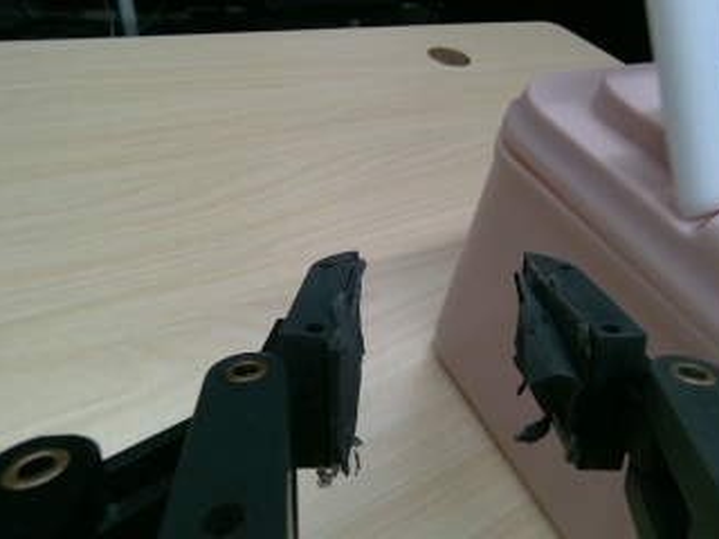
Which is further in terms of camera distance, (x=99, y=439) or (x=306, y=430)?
(x=99, y=439)

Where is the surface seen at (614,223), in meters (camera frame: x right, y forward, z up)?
(0.073, 0.135, 0.013)

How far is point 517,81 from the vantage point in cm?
52.2

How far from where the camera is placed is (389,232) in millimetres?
323

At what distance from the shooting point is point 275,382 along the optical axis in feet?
0.224

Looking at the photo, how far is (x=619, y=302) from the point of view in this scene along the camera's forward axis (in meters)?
0.140

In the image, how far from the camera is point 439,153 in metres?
0.398

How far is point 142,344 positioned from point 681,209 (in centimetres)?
23.1

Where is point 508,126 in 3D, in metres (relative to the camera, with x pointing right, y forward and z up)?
(0.052, 0.166, 0.050)

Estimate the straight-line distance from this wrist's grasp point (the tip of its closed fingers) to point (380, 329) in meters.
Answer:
0.157

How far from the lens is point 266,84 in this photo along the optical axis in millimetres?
439

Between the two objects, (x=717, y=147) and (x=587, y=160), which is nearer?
(x=717, y=147)

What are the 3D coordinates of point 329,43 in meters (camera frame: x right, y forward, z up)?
(-0.031, 0.520, 0.239)

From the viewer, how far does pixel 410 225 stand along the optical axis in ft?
1.083

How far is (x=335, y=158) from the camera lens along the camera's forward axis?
0.374 metres

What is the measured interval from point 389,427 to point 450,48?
0.481 m

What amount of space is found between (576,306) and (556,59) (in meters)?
0.606

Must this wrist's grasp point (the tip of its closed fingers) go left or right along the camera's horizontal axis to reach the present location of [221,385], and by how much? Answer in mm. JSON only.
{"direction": "left", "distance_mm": 38}

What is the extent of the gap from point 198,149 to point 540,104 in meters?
0.271

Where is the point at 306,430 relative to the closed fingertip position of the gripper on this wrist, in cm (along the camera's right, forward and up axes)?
(-2.7, -3.3, -1.8)

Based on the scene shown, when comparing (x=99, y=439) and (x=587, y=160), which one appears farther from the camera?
(x=99, y=439)

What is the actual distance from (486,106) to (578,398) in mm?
442

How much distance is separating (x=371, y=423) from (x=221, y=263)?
12.7 centimetres

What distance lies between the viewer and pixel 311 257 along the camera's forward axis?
0.980 feet

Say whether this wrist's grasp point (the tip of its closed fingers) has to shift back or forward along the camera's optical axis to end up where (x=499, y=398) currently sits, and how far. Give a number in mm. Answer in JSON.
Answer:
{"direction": "forward", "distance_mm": 100}

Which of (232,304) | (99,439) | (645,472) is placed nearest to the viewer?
(645,472)

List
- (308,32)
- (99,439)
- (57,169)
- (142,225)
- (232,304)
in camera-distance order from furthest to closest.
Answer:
(308,32) > (57,169) > (142,225) > (232,304) > (99,439)
